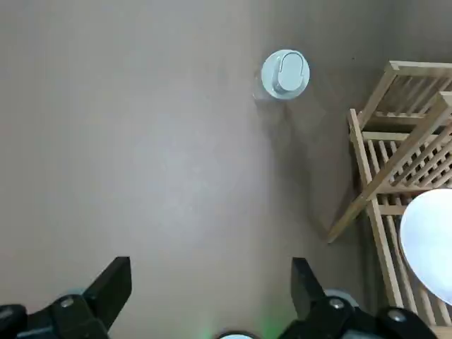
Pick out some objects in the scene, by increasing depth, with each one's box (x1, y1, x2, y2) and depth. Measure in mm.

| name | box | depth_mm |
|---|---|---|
| white round object | [261, 49, 310, 100] | 319 |
| white round object | [400, 189, 452, 305] | 446 |
| wooden dish rack | [328, 61, 452, 338] | 547 |

